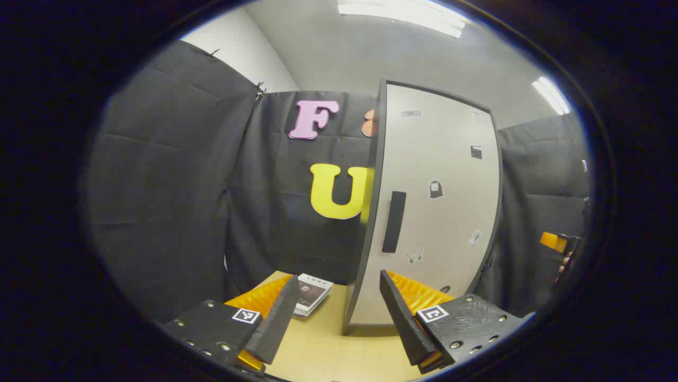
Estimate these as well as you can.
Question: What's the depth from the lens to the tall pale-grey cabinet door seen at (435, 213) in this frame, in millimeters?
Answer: I'd estimate 350 mm.

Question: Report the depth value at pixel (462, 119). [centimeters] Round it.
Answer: Somewhere near 34 cm.

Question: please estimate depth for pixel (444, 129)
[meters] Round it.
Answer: 0.35 m, roughly.

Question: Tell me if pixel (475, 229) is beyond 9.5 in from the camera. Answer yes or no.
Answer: yes

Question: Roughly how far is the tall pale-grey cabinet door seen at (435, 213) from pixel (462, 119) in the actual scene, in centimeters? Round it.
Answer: 31 cm or so.

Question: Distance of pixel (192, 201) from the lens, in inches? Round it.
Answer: The depth is 25 in.

